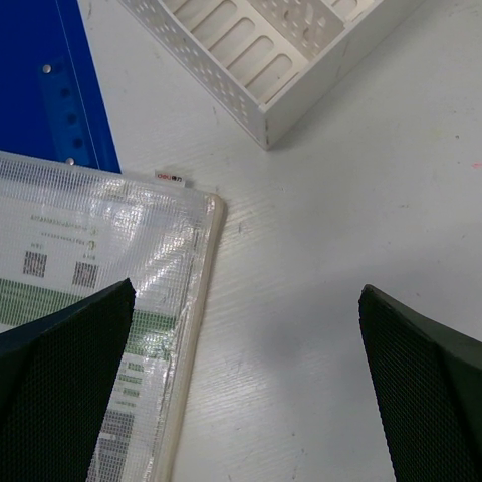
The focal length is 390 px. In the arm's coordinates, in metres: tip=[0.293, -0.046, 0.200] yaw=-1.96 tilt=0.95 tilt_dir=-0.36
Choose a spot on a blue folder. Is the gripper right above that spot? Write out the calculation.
Blue folder: pixel (21, 90)
Going straight down, the gripper lands at: (264, 279)
Gap right in the picture ≈ -0.216 m
Gap up in the picture ≈ 0.165 m
Picture right, in the arm's axes = (cos(yaw), sin(yaw)) = (cos(-1.96), sin(-1.96)) = (-0.379, -0.925)
Picture up, in the arm's axes = (-sin(yaw), cos(yaw)) = (0.925, -0.379)
Move = gap right × picture right + gap up × picture up = -0.216 × (-0.379, -0.925) + 0.165 × (0.925, -0.379) = (0.234, 0.137) m
New position = tip + move = (0.293, -0.046) + (0.234, 0.137) = (0.527, 0.091) m
Distance to move = √(0.234² + 0.137²) = 0.271 m
Lined up (within 0.02 m)? 0.271 ≥ 0.02, so no
